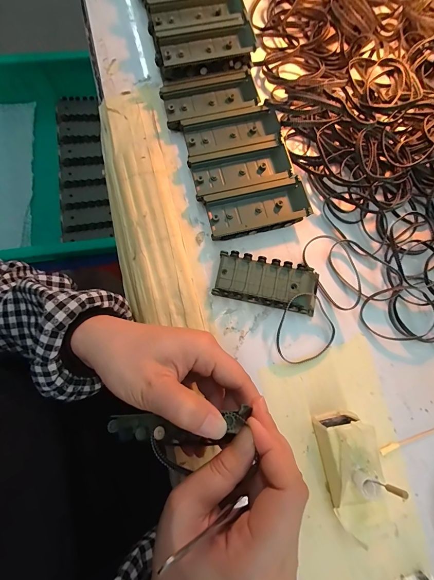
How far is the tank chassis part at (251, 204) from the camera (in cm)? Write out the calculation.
Endpoints: (208, 219), (307, 197)
Actual size ~ 10.0 cm
Apparent size = sqrt((307 - 208)**2 + (219 - 197)**2) = 101 px
Focal length ~ 290 px
Distance = focal length * actual size / apparent size = 290 * 10.0 / 101 = 28.7 cm
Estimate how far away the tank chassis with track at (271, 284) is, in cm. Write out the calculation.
Endpoints: (218, 270), (316, 292)
Actual size ~ 9.5 cm
Apparent size = sqrt((316 - 218)**2 + (292 - 270)**2) = 100 px
Distance = focal length * actual size / apparent size = 290 * 9.5 / 100 = 27.6 cm
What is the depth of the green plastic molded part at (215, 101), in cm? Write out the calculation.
Endpoints: (165, 111), (253, 81)
Actual size ~ 9.9 cm
Apparent size = sqrt((253 - 165)**2 + (111 - 81)**2) = 93 px
Distance = focal length * actual size / apparent size = 290 * 9.9 / 93 = 30.9 cm
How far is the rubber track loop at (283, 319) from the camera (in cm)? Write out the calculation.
Endpoints: (304, 292), (304, 363)
Actual size ~ 6.5 cm
Apparent size = 363 - 292 = 71 px
Distance = focal length * actual size / apparent size = 290 * 6.5 / 71 = 26.5 cm
